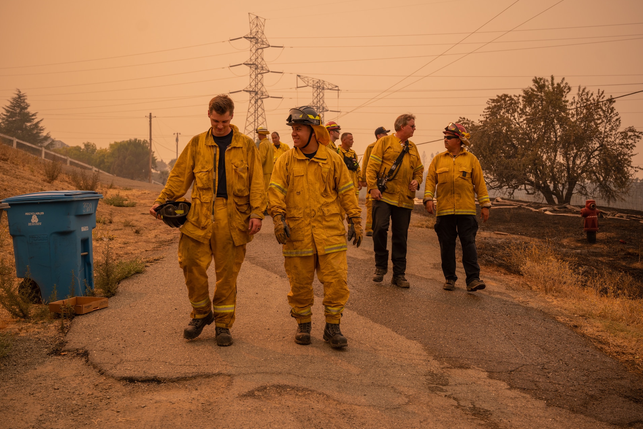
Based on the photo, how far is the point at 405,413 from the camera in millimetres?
3314

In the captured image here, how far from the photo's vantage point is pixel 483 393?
3.76 meters

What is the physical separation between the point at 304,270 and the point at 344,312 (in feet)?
4.73

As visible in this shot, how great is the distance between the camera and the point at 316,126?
15.3 feet

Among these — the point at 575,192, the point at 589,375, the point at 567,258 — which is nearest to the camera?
the point at 589,375

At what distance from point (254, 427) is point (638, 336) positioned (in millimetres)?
4143

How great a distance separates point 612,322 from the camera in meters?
5.72

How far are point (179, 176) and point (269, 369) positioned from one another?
1.85 metres

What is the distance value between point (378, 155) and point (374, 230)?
1047 millimetres

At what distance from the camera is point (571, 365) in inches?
175

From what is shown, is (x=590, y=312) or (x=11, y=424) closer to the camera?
(x=11, y=424)

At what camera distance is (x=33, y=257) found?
5407 millimetres

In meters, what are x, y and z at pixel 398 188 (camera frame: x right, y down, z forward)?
(1.06, -0.36, 7.04)

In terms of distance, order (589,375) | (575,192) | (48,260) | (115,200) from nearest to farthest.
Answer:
(589,375) < (48,260) < (115,200) < (575,192)

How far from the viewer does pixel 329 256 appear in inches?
177

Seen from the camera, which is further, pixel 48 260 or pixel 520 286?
pixel 520 286

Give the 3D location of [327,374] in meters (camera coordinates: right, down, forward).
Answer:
(0.04, 1.22, 3.90)

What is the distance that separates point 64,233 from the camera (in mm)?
5476

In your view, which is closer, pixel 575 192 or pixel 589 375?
pixel 589 375

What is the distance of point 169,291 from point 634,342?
16.8 ft

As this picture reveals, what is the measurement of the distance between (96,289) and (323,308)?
2.71 metres

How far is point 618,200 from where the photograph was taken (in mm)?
27776

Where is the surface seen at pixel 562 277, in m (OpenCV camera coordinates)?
(3.65, 0.95, 7.75)
